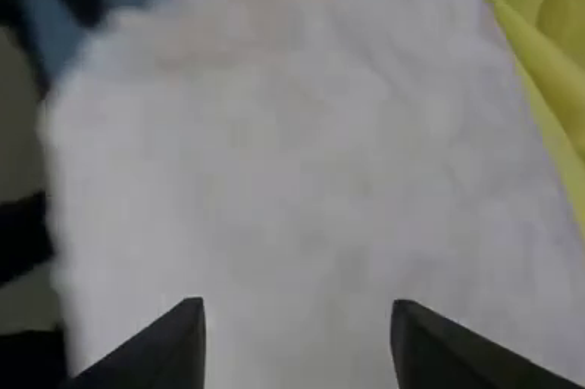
### Operator check: the cloth at pixel (566, 5) left or right of TCP?
right

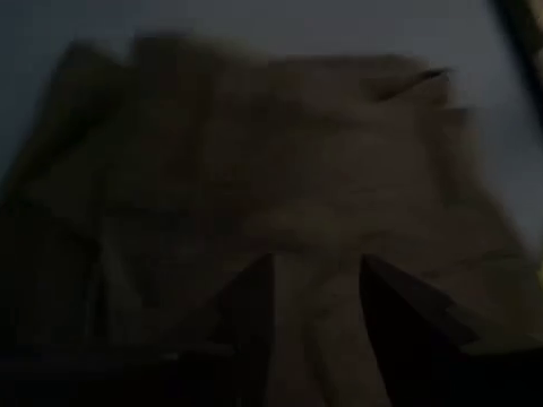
### Operator check: the garment at pixel (249, 157) left or right of TCP?
left

